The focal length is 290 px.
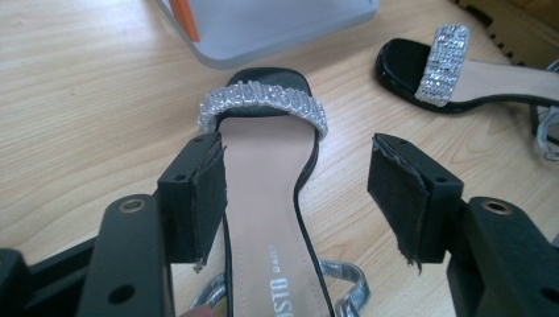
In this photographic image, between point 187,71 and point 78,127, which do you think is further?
point 187,71

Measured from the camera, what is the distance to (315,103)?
22.6 cm

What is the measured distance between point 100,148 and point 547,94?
15.86 inches

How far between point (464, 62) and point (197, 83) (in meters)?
0.293

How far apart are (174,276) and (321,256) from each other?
0.098 meters

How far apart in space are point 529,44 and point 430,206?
408 millimetres

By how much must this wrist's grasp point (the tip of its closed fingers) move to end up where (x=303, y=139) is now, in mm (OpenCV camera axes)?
(15, -11, 119)

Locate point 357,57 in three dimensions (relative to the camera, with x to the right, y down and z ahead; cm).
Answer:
(8.6, -11.0, 31.2)

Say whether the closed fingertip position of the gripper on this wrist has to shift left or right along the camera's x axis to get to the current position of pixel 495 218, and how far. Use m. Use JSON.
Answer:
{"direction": "right", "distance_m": 0.044}

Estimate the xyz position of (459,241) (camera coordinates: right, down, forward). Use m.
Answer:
(0.044, 0.020, 0.070)

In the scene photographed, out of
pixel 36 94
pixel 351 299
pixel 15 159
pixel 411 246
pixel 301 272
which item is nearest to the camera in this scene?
pixel 411 246

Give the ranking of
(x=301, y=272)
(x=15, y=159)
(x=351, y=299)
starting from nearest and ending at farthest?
(x=351, y=299), (x=301, y=272), (x=15, y=159)

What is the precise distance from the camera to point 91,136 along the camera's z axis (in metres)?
0.210

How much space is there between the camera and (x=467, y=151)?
27.8cm

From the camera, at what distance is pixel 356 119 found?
0.268 metres

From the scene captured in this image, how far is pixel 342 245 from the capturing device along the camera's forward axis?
0.209 metres

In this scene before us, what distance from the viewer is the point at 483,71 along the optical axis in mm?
310

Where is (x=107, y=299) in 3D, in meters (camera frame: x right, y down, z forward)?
(-0.030, 0.024, 0.049)

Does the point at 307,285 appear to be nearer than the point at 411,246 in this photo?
No

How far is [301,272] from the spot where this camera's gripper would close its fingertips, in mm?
78

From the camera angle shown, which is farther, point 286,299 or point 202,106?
point 202,106

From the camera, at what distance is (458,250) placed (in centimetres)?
7.1

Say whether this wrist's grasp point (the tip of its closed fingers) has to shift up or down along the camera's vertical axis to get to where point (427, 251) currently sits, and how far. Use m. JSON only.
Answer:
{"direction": "down", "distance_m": 0.031}

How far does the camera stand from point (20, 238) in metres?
0.171

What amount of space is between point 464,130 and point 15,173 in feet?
1.250

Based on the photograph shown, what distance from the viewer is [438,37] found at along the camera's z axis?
28.6 cm

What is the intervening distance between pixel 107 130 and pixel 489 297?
0.238 metres
